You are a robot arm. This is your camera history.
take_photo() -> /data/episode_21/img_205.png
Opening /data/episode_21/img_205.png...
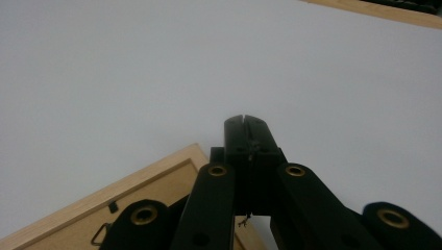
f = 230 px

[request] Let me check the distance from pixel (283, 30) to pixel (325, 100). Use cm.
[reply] 12.9
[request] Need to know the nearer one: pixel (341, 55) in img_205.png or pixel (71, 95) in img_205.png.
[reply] pixel (71, 95) in img_205.png
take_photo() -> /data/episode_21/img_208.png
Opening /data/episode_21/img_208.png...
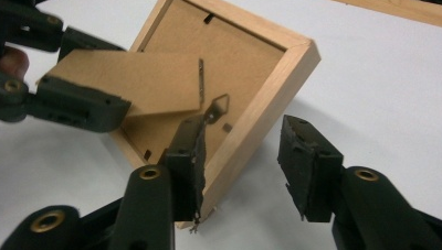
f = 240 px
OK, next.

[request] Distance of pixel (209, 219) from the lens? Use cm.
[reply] 15.4
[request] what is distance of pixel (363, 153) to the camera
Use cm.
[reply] 17.3
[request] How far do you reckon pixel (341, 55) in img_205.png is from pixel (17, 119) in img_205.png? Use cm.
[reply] 34.5
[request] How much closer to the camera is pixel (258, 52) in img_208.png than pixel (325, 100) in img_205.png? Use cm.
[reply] 8.7
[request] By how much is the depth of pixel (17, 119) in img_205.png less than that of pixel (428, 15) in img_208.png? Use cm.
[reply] 9.7
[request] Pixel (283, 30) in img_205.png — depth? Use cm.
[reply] 29.9
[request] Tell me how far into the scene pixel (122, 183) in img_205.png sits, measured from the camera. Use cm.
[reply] 13.5
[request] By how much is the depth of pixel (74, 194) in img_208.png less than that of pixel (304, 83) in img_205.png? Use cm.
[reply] 6.5
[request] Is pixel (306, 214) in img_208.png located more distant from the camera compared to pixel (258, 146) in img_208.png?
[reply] no
